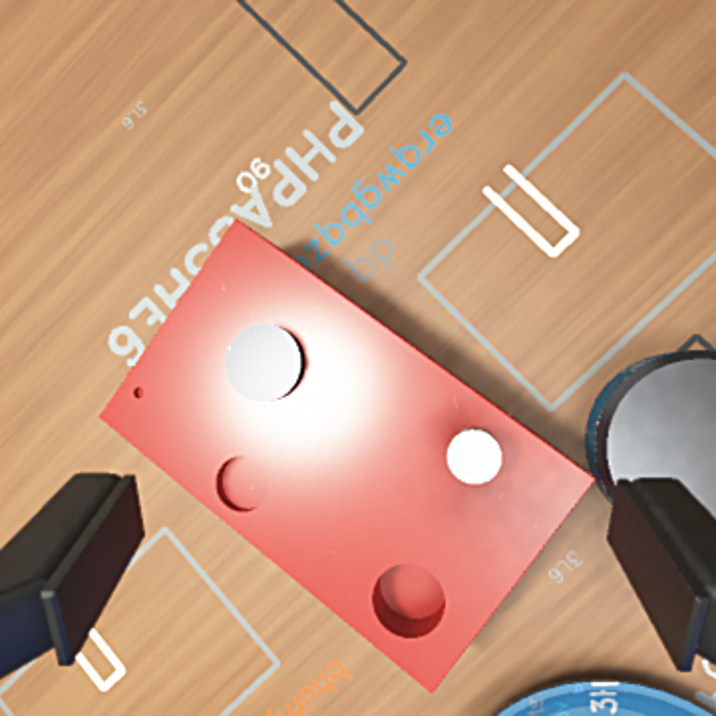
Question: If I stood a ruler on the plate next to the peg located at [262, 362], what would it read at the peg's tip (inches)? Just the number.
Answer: 0.3

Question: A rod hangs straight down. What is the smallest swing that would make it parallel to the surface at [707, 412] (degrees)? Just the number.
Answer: 90

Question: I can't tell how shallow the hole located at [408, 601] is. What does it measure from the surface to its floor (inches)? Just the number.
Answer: 0.8

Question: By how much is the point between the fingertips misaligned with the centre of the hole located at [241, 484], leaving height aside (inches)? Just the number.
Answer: 3.4

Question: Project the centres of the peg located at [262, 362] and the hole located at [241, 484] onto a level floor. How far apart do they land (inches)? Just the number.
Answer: 2.1

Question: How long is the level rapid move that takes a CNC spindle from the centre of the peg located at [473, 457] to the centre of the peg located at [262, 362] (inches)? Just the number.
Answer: 3.7

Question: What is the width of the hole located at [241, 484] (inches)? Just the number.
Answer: 0.9

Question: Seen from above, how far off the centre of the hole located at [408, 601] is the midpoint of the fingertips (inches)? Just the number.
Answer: 2.7

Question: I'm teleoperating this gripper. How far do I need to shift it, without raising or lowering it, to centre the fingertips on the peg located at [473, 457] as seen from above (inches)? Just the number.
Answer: 0.7

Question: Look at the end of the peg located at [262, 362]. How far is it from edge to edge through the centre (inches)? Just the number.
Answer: 1.3

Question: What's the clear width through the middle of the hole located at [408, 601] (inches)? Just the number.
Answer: 1.2

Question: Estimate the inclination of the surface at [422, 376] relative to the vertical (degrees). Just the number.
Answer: 90

